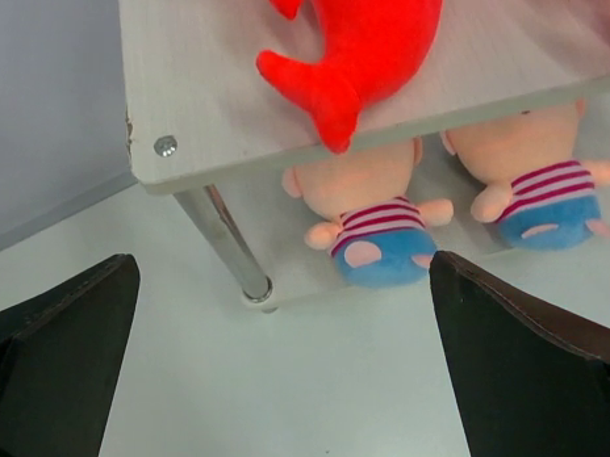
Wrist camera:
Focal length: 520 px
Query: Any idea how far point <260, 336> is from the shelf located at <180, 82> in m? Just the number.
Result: 0.357
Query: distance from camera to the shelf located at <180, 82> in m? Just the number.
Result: 0.270
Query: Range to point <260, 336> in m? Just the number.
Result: 0.567
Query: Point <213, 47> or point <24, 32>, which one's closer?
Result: point <213, 47>
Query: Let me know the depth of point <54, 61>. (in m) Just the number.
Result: 0.473
